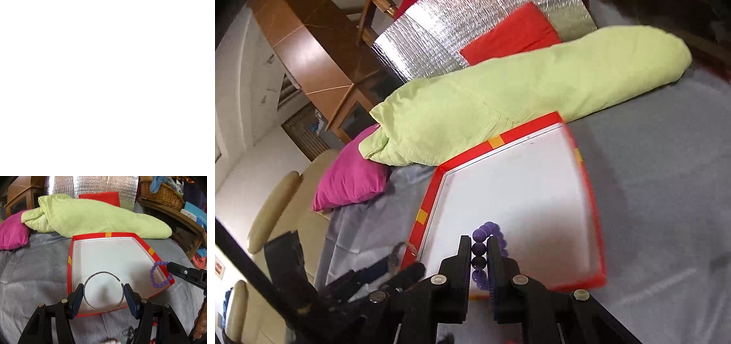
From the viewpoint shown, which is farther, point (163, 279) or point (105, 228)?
point (105, 228)

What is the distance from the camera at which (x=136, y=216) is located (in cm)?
35.0

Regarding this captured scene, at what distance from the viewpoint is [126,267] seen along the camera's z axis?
0.722 ft

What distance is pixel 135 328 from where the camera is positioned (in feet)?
0.360

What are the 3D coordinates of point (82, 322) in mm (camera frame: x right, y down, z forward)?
(-41, 117, 118)

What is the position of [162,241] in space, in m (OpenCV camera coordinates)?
(0.360, -0.118, 0.395)

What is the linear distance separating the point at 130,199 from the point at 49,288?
3.382ft

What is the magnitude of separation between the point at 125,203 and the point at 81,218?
736mm

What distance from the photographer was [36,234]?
0.304m

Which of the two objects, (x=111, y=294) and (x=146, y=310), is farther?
(x=111, y=294)

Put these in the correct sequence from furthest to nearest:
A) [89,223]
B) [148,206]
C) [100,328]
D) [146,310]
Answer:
[148,206]
[89,223]
[100,328]
[146,310]

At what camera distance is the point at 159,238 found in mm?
393

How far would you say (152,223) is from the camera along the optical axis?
35.3cm

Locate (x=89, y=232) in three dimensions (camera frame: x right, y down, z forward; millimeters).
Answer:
(-58, -115, 328)

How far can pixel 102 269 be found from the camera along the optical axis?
0.688 feet

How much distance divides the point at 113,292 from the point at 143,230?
1.080 feet

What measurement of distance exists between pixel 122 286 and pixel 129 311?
0.194ft

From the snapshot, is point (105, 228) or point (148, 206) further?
point (148, 206)

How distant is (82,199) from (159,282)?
445 mm

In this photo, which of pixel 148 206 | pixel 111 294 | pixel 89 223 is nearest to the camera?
pixel 111 294

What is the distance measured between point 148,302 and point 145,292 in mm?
116

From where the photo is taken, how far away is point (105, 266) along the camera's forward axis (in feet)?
0.716

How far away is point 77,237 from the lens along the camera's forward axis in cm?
29.2
